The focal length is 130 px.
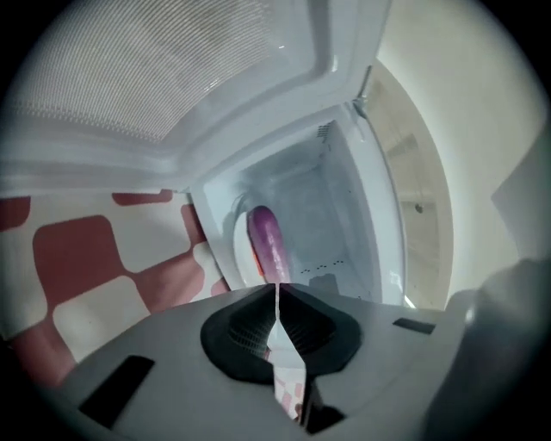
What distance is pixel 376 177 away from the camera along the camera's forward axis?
0.350ft

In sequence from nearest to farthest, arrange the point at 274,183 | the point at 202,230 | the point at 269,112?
the point at 269,112 < the point at 202,230 < the point at 274,183

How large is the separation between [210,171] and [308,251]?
0.35m

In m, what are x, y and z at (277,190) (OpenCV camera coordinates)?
(0.005, -0.087, 0.388)

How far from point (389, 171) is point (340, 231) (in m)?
0.28

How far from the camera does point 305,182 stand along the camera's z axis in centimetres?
36.1

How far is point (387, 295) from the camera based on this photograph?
123mm

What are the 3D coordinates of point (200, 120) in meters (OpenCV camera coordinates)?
(-0.058, -0.076, 0.077)

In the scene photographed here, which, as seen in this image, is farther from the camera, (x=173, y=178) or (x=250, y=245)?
(x=250, y=245)

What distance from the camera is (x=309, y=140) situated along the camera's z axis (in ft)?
0.49

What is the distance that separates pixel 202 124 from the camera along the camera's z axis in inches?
3.21

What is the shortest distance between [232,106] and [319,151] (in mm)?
165

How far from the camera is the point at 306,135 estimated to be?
13.1 centimetres

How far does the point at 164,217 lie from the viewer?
0.14 m

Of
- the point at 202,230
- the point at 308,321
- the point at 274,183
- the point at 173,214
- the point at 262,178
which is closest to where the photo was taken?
the point at 308,321

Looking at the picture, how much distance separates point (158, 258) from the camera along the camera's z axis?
4.59 inches

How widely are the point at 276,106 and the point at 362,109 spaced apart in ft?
0.30

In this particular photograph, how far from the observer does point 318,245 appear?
15.09 inches

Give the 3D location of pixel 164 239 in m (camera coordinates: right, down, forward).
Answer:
(-0.138, 0.025, 0.132)

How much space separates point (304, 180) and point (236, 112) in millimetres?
302

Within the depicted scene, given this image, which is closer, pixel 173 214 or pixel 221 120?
pixel 221 120

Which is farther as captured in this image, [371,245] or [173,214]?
[173,214]

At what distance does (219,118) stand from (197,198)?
0.382 feet
